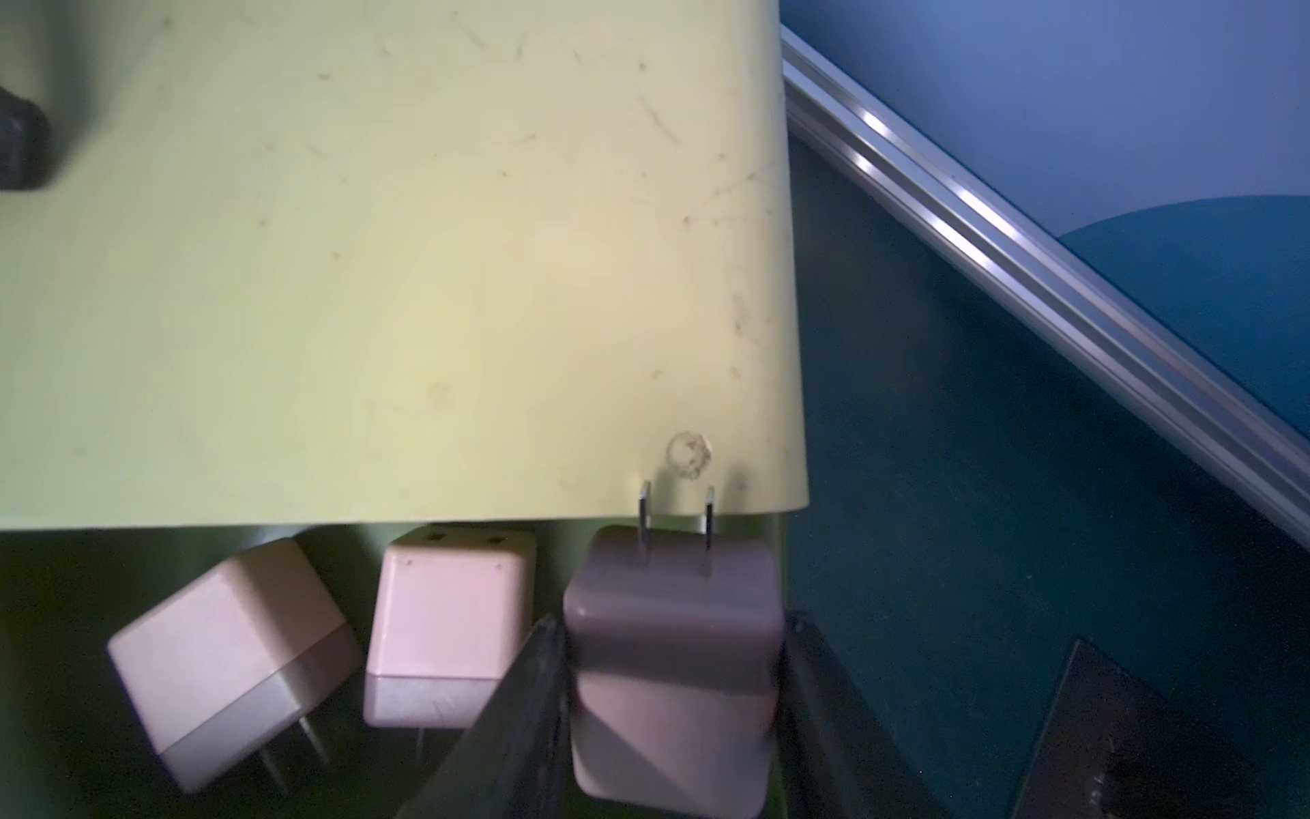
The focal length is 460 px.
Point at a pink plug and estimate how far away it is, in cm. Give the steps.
Location: (674, 710)
Opposite edges: (571, 666), (777, 681)
Size in pixels = √((777 - 571)² + (681 - 666)²) = 207 px
Actual size ≈ 3.8 cm
Distance = focal length · actual size / size in pixels = 460 · 3.8 / 207 = 8.4 cm
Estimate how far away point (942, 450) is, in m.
0.334
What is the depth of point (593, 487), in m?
0.102
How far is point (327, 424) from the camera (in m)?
0.100
